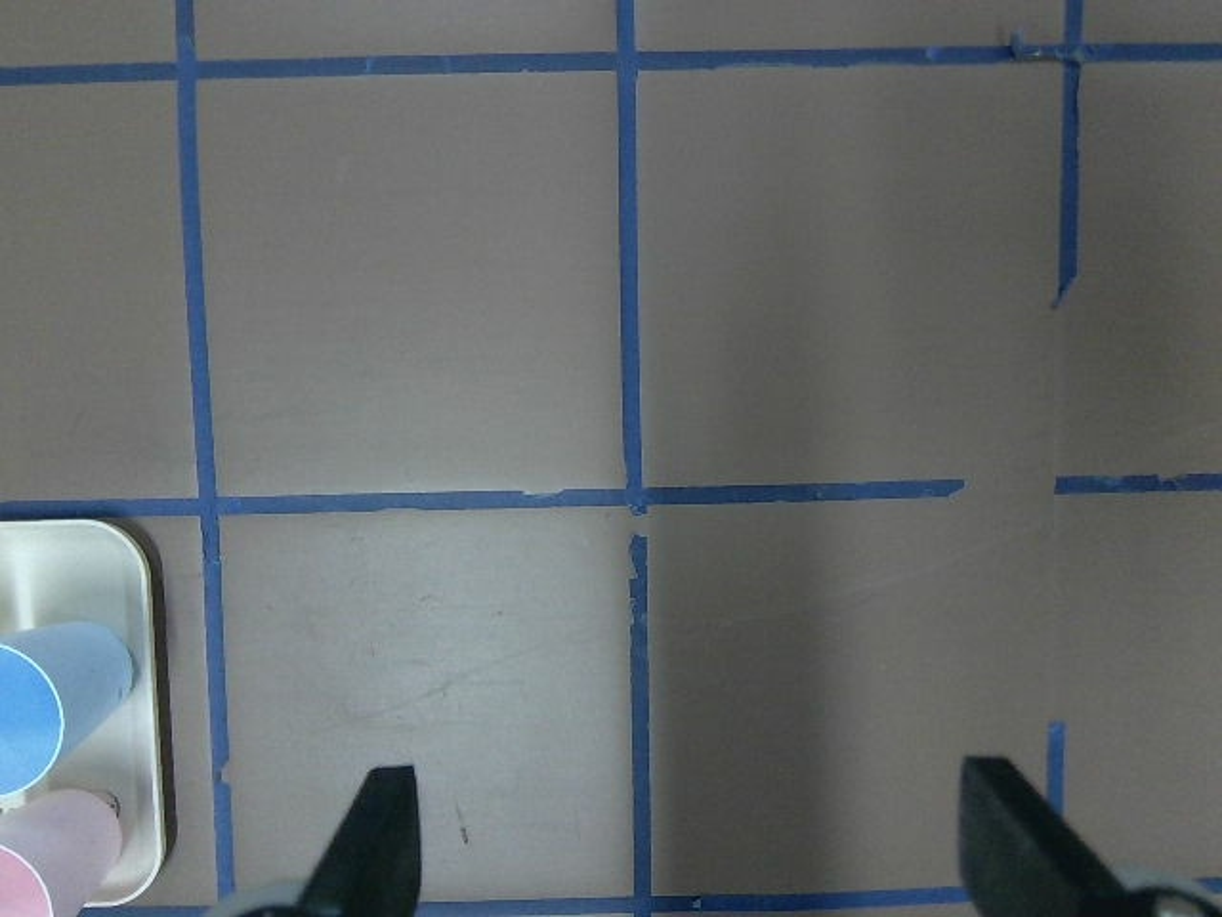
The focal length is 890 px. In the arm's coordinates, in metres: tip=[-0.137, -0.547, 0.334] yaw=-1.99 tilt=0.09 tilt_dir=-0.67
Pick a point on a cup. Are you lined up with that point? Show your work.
Cup: pixel (65, 673)
Where the gripper would land: (630, 547)
Gap right in the picture ≈ -0.279 m
Gap up in the picture ≈ -0.049 m
Picture right, in the arm's axes = (cos(yaw), sin(yaw)) = (cos(-1.99), sin(-1.99)) = (-0.407, -0.913)
Picture up, in the arm's axes = (-sin(yaw), cos(yaw)) = (0.913, -0.407)
Move = gap right × picture right + gap up × picture up = -0.279 × (-0.407, -0.913) + (-0.049) × (0.913, -0.407) = (0.069, 0.275) m
Goal = tip + move = (-0.137, -0.547) + (0.069, 0.275) = (-0.068, -0.272) m
Distance to move = √(0.069² + 0.275²) = 0.284 m
Lined up (within 0.02 m)? 0.284 ≥ 0.02, so no
